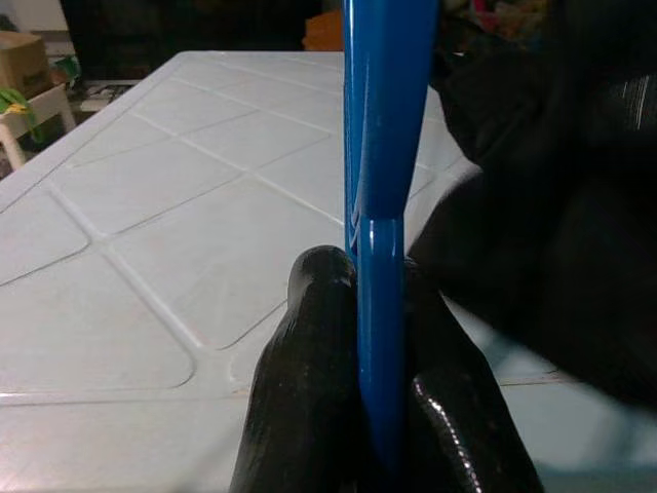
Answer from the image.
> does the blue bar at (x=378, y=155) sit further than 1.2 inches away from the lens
Yes
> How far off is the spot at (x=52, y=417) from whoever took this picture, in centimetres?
~13.6 centimetres
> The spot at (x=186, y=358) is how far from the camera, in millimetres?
~160 millimetres
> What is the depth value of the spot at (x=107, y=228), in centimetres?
~23.7 centimetres
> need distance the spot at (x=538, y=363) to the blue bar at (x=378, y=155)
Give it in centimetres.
~14.6 centimetres
